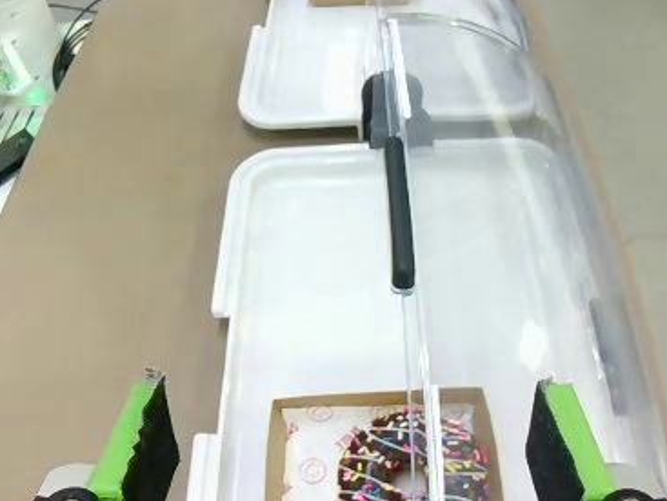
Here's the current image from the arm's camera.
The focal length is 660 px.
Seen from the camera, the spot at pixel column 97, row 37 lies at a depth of 32 inches.
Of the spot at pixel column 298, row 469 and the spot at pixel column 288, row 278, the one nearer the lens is the spot at pixel column 298, row 469.
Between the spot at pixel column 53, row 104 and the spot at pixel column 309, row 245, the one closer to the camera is the spot at pixel column 309, row 245.
